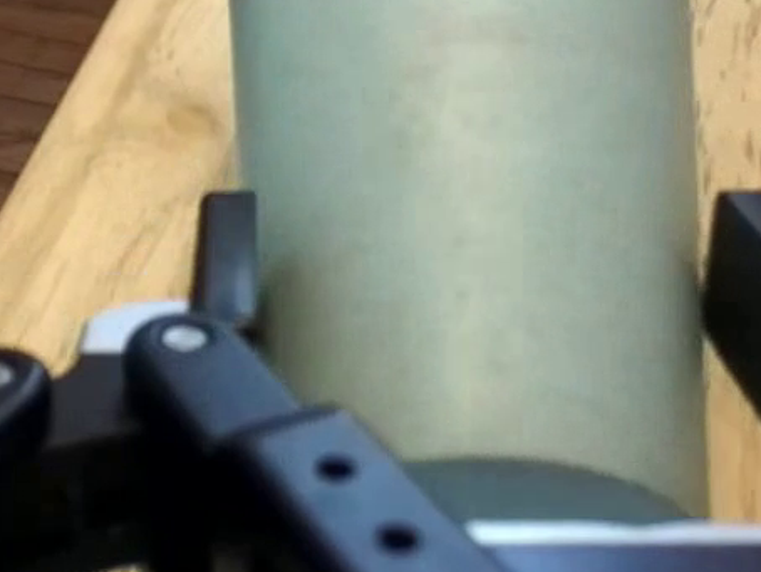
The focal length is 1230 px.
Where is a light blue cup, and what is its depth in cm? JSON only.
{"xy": [470, 84], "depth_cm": 14.8}
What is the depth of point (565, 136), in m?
0.147
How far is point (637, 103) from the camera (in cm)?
15.5
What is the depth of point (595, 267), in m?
0.141
